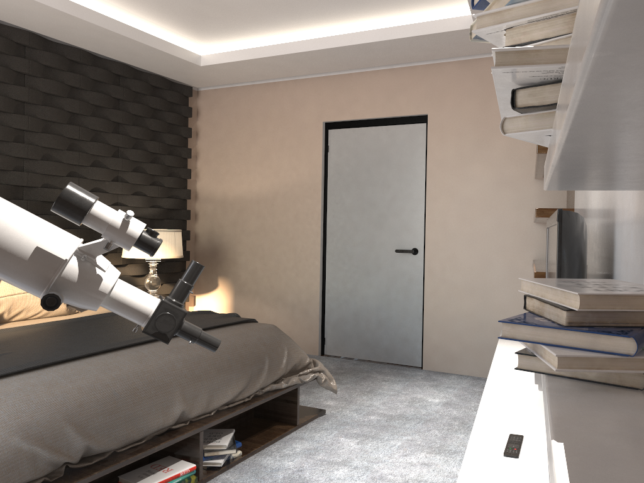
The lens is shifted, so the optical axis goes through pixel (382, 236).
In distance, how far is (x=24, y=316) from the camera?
114 inches

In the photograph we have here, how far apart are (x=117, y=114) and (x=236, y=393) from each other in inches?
119

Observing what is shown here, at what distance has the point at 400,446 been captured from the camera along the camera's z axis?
2902mm

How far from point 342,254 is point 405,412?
1.81m

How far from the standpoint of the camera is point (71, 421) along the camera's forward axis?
1908 millimetres

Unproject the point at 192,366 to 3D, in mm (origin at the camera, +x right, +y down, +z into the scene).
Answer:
(-854, 586, 2476)

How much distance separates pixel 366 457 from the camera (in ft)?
9.05

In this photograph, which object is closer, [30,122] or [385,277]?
[30,122]

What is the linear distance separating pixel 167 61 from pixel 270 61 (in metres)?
0.87

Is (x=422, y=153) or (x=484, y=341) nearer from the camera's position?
(x=484, y=341)

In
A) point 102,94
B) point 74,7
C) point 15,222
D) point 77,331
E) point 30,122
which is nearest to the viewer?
point 15,222

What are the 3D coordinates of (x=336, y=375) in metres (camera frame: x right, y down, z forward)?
(-0.36, 1.08, 4.29)

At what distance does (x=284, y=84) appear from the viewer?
5.11m

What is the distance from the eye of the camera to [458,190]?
14.5 ft

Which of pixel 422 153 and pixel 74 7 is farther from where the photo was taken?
pixel 422 153

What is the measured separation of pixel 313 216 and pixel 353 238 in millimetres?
433

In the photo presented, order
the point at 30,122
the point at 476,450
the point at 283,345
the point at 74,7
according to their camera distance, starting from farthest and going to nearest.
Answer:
1. the point at 30,122
2. the point at 74,7
3. the point at 283,345
4. the point at 476,450

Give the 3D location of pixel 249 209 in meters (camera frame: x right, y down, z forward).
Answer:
(-1.28, -0.25, 5.29)

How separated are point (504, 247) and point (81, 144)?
11.2 feet

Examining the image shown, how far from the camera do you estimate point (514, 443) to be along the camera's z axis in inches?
76.6

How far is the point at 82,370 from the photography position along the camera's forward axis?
6.96 ft

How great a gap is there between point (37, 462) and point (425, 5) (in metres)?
3.37

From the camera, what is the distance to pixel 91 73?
439cm
